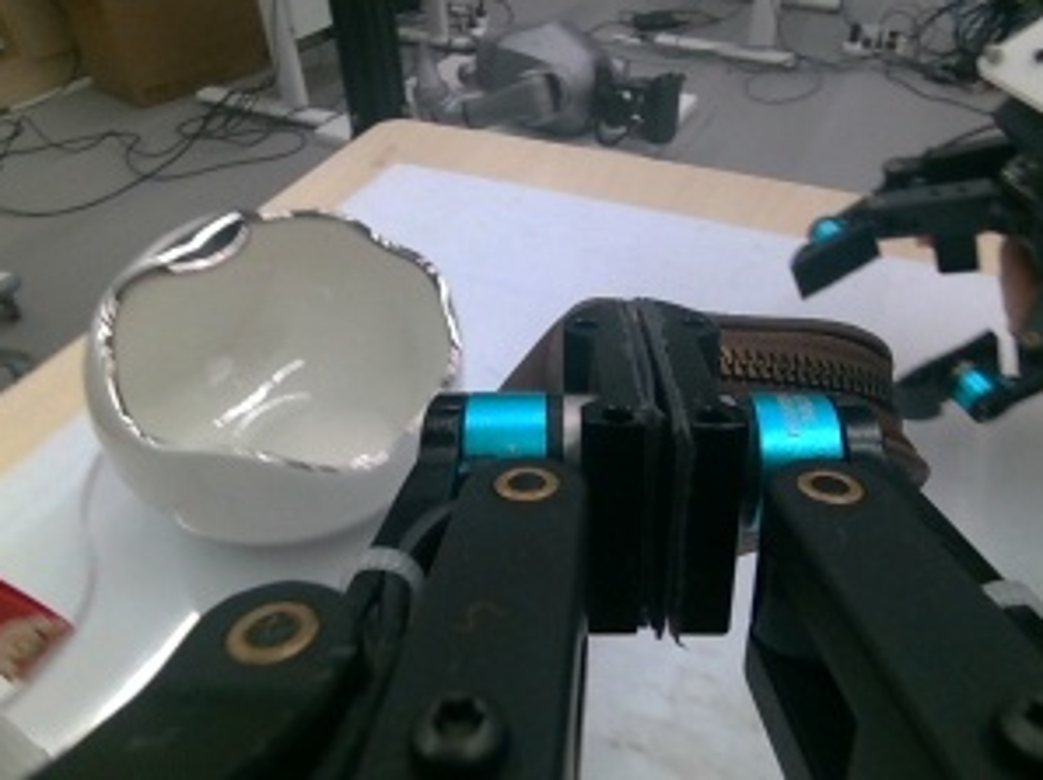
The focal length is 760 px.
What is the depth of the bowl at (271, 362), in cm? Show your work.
True size ≈ 13.6 cm
Edge pixels: (183, 523), (341, 219)
Size in the image = √((341 - 183)² + (523 - 219)²) = 343 px
Distance from the camera = focal length × true size / size in the image = 760 × 13.6 / 343 = 30.1 cm
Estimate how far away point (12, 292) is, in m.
1.44
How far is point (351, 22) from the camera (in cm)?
124.2
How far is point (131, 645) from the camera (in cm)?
26.6
